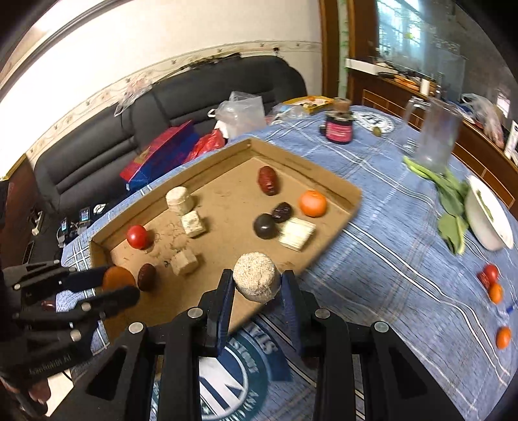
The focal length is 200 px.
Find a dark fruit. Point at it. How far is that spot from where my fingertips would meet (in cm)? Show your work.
Where the fingertips would meet: at (257, 278), depth ≈ 12.9 cm
Dark fruit: at (265, 228), depth ≈ 20.7 cm
Ahead = object depth - fingertip depth = 20.7 - 12.9 = 7.8 cm
Right of the fingertips ≈ 0.9 cm
Down from the fingertips ≈ -3.1 cm
Straight-line distance = sqrt(ahead^2 + right^2 + down^2) = sqrt(7.8^2 + 0.9^2 + (-3.1)^2) = 8.4 cm
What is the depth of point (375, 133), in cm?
35.9
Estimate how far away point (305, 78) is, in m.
1.14
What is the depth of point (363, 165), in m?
0.29
